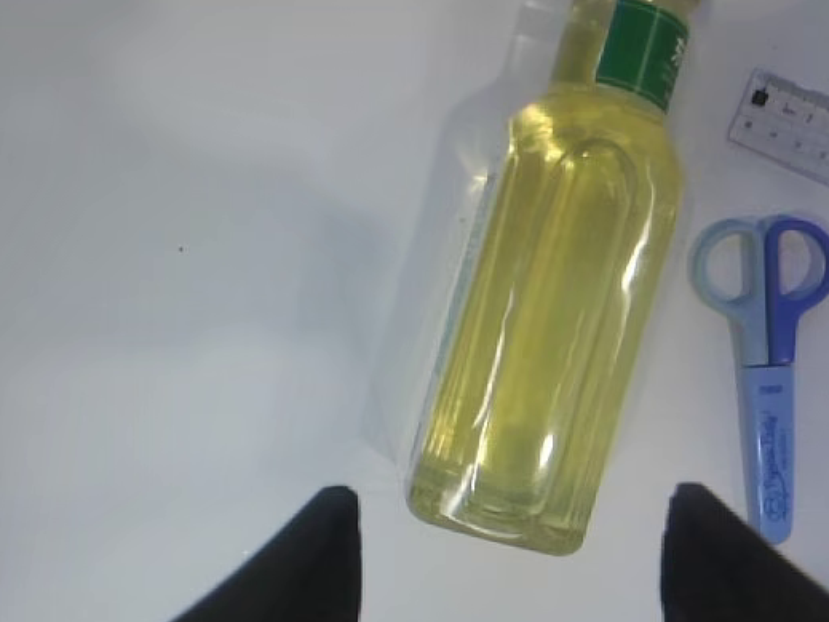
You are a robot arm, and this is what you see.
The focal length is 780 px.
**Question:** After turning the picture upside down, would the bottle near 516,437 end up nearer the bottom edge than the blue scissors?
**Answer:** no

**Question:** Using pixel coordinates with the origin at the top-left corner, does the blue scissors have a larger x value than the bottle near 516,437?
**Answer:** yes

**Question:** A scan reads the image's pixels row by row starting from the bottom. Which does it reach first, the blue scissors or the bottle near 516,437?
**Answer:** the bottle

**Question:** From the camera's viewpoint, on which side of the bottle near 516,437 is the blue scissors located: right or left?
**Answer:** right

